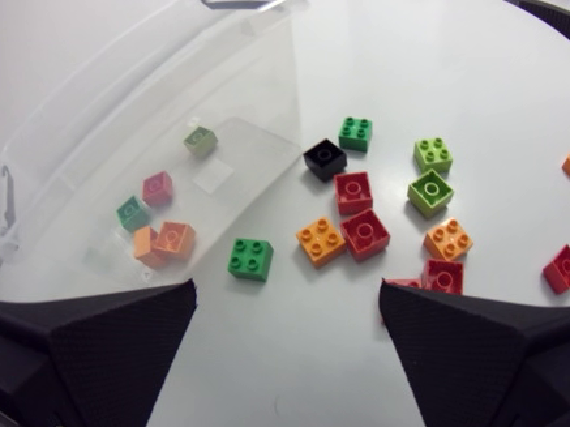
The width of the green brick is 37 millimetres.
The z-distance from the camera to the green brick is 252 millimetres.
